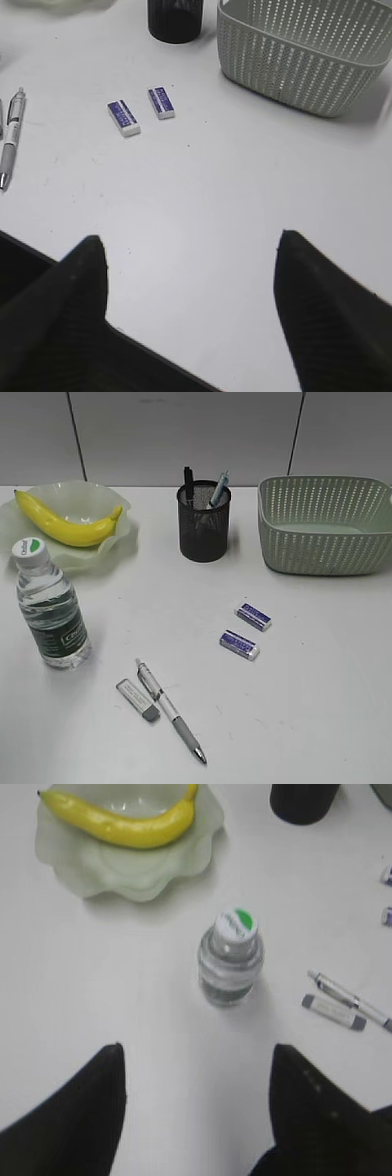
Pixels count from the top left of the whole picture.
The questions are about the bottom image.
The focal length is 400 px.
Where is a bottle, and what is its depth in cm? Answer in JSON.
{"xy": [230, 959], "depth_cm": 31.4}
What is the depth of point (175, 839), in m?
0.500
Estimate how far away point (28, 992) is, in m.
0.452
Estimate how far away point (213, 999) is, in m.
0.422
